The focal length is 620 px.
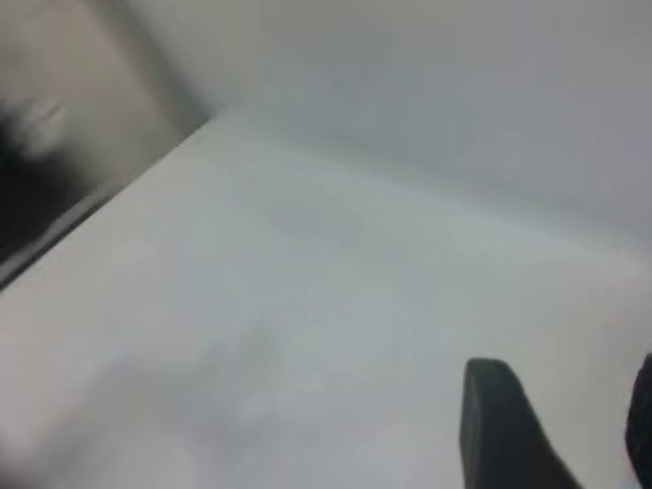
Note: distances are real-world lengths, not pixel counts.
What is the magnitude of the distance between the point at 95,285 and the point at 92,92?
1.409ft

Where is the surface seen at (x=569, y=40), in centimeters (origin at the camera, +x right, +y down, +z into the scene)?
(17.2, -14.5, 43.3)

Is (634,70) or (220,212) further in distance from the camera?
(220,212)

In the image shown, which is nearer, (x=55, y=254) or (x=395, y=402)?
(x=395, y=402)

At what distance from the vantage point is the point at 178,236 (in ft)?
2.552

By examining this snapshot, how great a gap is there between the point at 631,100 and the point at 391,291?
10.87 inches

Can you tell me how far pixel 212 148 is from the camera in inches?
34.94

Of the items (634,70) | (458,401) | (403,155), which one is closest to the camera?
(634,70)

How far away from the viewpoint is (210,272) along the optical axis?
0.719 meters

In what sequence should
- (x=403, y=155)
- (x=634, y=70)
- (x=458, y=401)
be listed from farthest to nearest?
(x=403, y=155)
(x=458, y=401)
(x=634, y=70)

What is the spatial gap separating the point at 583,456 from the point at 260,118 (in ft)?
1.827

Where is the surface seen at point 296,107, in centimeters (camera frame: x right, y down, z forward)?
(-2.8, -17.0, 74.2)

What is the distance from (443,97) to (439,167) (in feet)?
0.370

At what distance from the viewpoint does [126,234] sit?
80.9 centimetres

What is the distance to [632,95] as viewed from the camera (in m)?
0.442

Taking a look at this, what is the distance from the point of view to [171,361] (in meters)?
0.648

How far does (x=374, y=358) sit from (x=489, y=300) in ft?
0.399

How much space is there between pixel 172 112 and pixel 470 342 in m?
0.652

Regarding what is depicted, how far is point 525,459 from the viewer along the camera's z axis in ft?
0.290

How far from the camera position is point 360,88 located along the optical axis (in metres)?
0.632

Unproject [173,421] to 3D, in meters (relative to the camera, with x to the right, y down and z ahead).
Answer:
(-0.141, 0.165, 0.597)

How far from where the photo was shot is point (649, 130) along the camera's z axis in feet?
1.509
